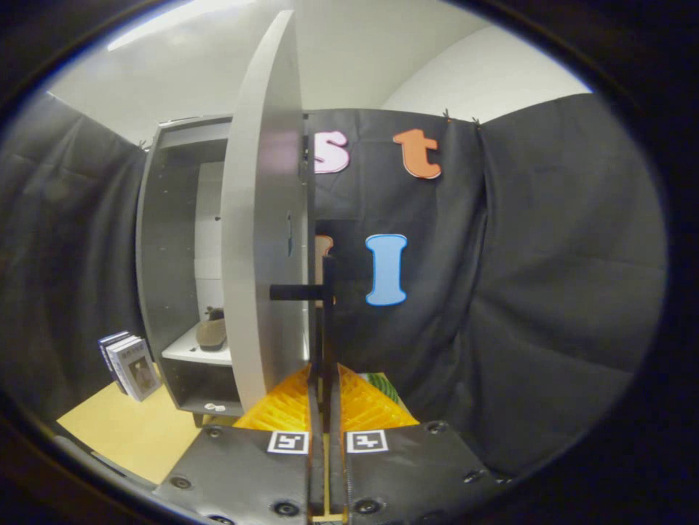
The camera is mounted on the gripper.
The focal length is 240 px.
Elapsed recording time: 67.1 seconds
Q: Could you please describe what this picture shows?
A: A wide-angle view from a gripper shows a tall cabinet with its door open, standing in front of dark fabric decorated with letter cutouts.
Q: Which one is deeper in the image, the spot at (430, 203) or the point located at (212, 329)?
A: the spot at (430, 203)
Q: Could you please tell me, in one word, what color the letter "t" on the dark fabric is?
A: Orange
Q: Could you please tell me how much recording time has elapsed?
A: 67.1 seconds
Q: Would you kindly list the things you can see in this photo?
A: A cabinet, a few books, letter cutouts, dark curtains, a brown object on a shelf and a gripper.
